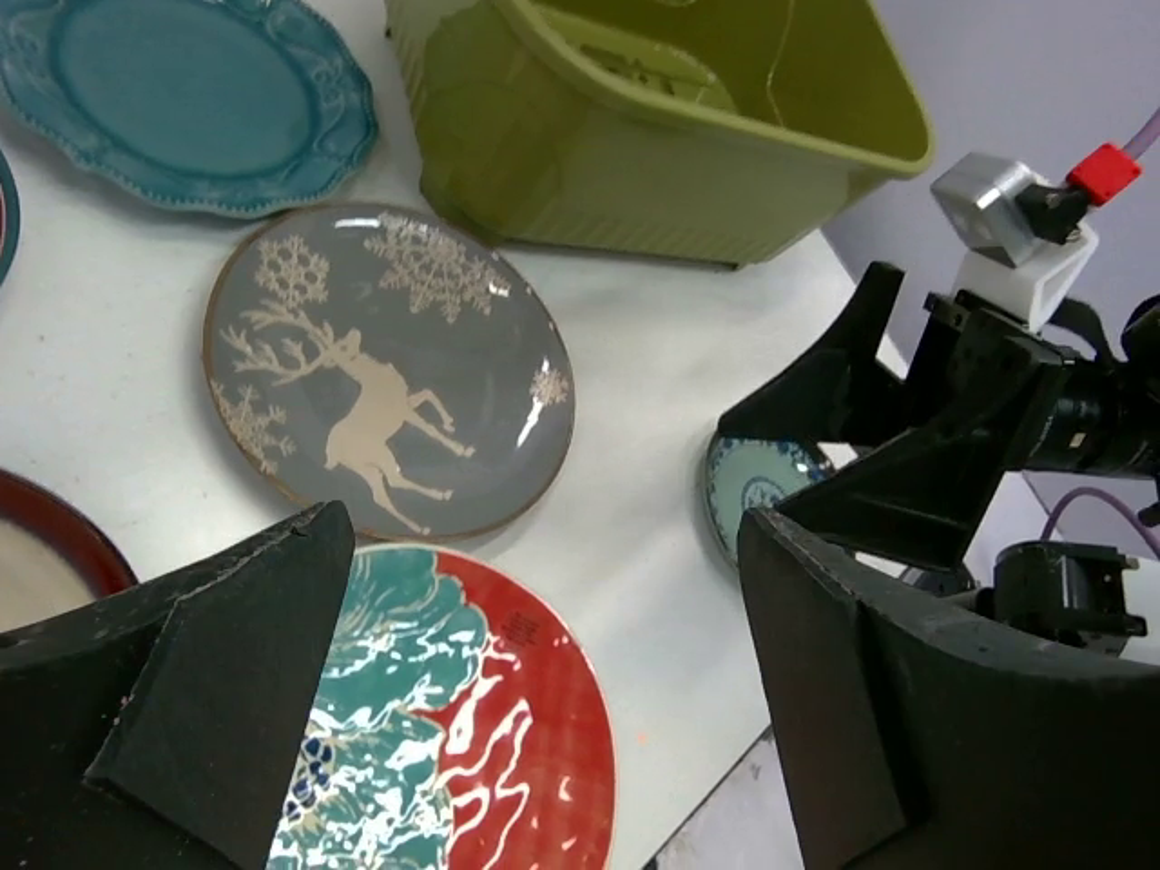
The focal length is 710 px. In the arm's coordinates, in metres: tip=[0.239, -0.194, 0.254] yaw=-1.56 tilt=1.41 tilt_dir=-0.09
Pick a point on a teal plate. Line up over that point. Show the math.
Teal plate: pixel (223, 107)
Where the gripper would land: (299, 681)
Error right in the image ~ -0.104 m
Error up in the image ~ 0.315 m
Image right, in the arm's axes = (cos(yaw), sin(yaw)) = (cos(-1.56), sin(-1.56)) = (0.011, -1.000)
Image up, in the arm's axes = (-sin(yaw), cos(yaw)) = (1.000, 0.011)
Move = error right * image right + error up * image up = -0.104 * (0.011, -1.000) + 0.315 * (1.000, 0.011) = (0.314, 0.107) m
New position = tip + move = (0.239, -0.194) + (0.314, 0.107) = (0.553, -0.087) m
Length of the move = sqrt(0.314**2 + 0.107**2) = 0.332 m
Already lined up (within 0.02 m)? 0.332 >= 0.02, so no
